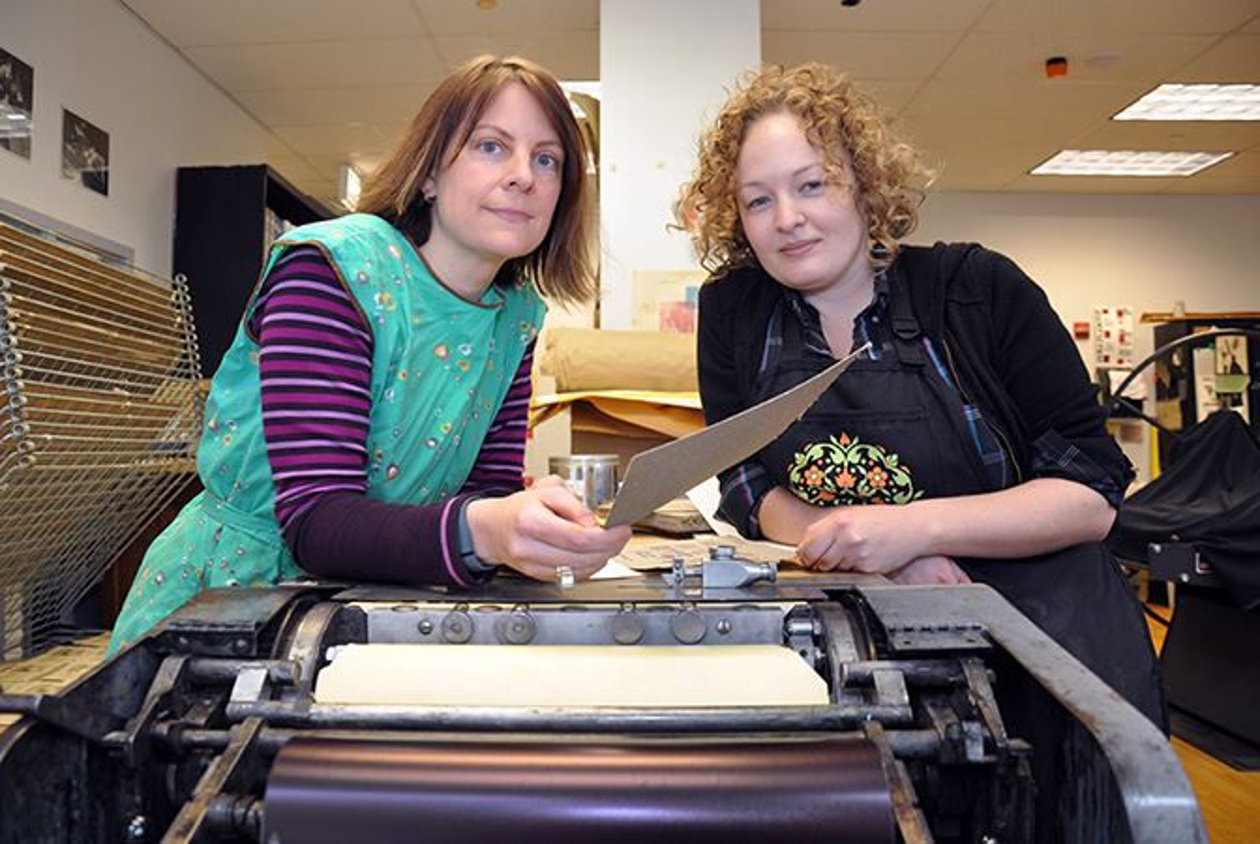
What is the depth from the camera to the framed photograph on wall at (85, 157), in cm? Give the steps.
Edges: (64, 109), (106, 196)
True size parallel to the image plane ~ 41.6 cm
Apparent size = sqrt((106 - 64)**2 + (196 - 109)**2) = 97 px
Focal length ~ 800 px
Distance = focal length * true size / apparent size = 800 * 41.6 / 97 = 343.1 cm
